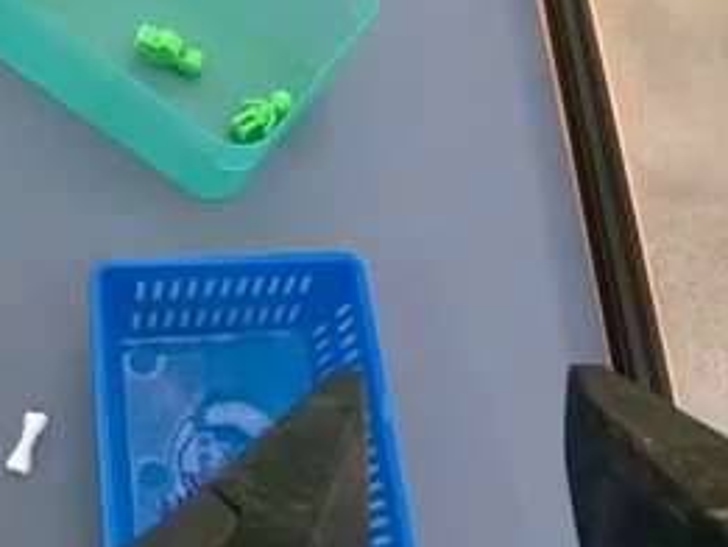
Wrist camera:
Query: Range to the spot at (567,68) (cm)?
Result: ~54.1cm
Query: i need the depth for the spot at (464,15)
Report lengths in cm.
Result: ~54.3cm
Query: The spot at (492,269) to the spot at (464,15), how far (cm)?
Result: ~16.6cm
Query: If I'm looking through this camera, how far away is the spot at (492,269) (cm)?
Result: ~47.7cm
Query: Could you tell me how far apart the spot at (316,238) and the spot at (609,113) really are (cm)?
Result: ~19.8cm
